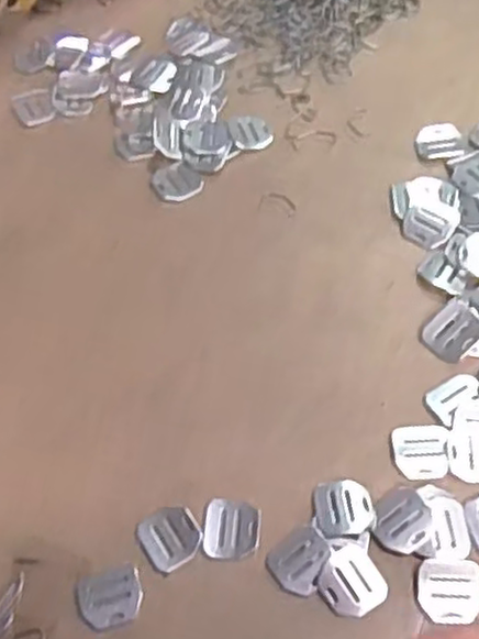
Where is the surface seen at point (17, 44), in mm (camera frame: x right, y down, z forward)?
(-219, -268, 789)

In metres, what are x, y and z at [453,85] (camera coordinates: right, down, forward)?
(0.195, -0.211, 0.717)

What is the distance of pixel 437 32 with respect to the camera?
0.756 meters

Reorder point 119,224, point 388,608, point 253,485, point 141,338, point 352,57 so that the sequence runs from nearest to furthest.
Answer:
1. point 388,608
2. point 253,485
3. point 141,338
4. point 119,224
5. point 352,57

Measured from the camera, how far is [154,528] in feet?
1.657

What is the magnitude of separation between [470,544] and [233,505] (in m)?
0.158

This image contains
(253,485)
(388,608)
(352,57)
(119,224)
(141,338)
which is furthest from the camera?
(352,57)

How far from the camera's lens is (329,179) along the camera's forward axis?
2.180ft

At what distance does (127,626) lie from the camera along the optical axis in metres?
0.475

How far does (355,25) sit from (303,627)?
562 millimetres

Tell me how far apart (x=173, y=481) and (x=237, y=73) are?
406 mm

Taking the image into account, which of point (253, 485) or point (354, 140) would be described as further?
point (354, 140)

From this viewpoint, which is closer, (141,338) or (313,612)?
(313,612)

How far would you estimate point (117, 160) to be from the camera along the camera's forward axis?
0.691 meters

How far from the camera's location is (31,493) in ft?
1.734

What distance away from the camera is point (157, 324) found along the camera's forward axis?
59.1cm

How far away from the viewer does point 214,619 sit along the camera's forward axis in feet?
1.563

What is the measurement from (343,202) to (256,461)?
243 mm

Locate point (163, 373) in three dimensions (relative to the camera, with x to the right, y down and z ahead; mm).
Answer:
(-56, 41, 567)

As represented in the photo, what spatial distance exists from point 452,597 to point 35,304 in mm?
375

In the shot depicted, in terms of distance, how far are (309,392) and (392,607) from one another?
160 mm

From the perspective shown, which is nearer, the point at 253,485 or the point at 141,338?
the point at 253,485

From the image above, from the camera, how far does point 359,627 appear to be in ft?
1.533
